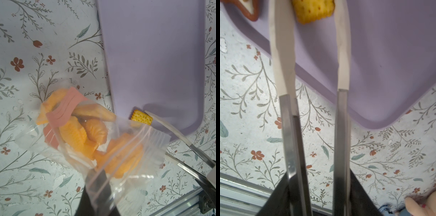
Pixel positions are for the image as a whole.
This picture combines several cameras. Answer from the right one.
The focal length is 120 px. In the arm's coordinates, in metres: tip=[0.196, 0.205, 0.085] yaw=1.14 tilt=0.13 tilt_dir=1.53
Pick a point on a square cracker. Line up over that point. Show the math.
Square cracker: at (313, 9)
Where the gripper would land: (313, 122)
Gap right in the picture ≈ 0.001 m
Gap up in the picture ≈ 0.113 m
Picture right, in the arm's axes = (cos(yaw), sin(yaw)) = (cos(1.14), sin(1.14)) = (0.418, 0.909)
Picture up, in the arm's axes = (-sin(yaw), cos(yaw)) = (-0.909, 0.418)
Move = gap right * picture right + gap up * picture up = 0.001 * (0.418, 0.909) + 0.113 * (-0.909, 0.418) = (-0.102, 0.048) m
New position = tip + move = (0.196, 0.205) + (-0.102, 0.048) = (0.094, 0.253) m
Length of the move = sqrt((-0.102)^2 + 0.048^2) = 0.113 m
Lined up before the move (within 0.02 m)? 0.113 >= 0.02, so no
